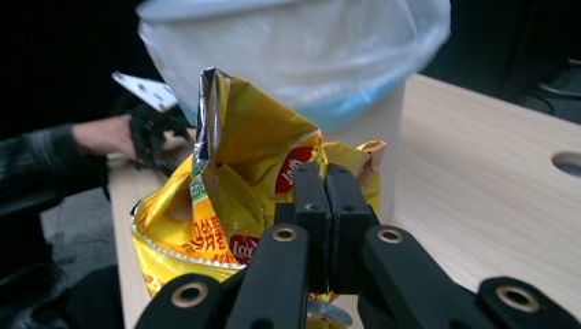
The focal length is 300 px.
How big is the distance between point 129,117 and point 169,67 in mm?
267

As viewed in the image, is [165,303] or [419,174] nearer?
[165,303]

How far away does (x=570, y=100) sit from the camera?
4.857 ft

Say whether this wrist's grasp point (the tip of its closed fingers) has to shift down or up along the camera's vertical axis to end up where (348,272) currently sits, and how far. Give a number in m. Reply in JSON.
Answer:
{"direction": "down", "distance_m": 0.022}

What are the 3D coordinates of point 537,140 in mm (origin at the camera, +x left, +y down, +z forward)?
(-330, -32, 394)

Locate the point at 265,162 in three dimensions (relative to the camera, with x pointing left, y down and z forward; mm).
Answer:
(13, -1, 152)

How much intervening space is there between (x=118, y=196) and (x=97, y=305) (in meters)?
0.147

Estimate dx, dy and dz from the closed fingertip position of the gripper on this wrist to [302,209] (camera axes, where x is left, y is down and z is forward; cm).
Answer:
(0.6, 0.5, -3.4)

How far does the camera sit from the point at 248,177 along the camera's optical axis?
0.153m

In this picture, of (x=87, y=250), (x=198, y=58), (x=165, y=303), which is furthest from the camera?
(x=87, y=250)

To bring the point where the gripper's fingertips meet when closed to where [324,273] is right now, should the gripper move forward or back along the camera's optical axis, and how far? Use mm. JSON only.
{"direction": "back", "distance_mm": 32}

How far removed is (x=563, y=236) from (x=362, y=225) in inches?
12.85

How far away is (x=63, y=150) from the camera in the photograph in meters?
0.433

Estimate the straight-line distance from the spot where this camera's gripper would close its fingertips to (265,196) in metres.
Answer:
0.047

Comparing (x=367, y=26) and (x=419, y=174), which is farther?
(x=419, y=174)

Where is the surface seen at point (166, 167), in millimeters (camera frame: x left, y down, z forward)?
(178, 5, 428)

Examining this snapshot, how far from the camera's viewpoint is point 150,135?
430 millimetres

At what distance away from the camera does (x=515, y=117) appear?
439 mm

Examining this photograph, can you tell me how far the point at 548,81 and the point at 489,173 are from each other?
175.6 centimetres

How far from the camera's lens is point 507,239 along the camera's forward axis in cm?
29.2

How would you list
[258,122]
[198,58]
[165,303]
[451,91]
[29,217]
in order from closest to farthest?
1. [165,303]
2. [258,122]
3. [198,58]
4. [29,217]
5. [451,91]

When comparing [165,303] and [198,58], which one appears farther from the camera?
[198,58]

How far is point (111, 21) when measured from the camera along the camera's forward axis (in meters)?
0.937

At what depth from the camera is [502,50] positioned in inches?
52.48

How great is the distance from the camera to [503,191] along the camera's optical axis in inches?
13.33

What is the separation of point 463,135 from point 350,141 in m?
0.289

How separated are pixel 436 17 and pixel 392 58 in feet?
0.115
